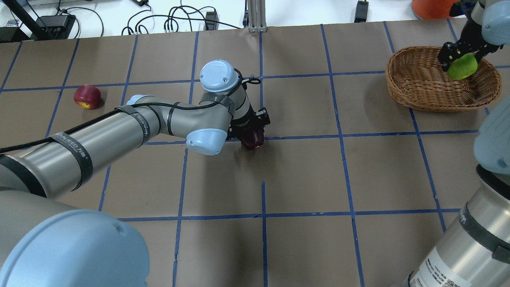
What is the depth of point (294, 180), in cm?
82.5
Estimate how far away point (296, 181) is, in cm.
82.4
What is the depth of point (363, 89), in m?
0.941
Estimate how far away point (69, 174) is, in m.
0.366
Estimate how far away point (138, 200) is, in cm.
82.5
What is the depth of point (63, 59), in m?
1.079
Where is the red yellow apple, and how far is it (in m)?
(87, 97), 0.910 m
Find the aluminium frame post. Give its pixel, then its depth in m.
(256, 8), 0.972 m
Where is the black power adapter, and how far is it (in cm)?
(209, 25), 116.9 cm
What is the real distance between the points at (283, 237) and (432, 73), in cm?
73.1
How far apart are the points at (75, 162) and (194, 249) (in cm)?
47.2
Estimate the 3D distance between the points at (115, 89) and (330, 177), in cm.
79.6
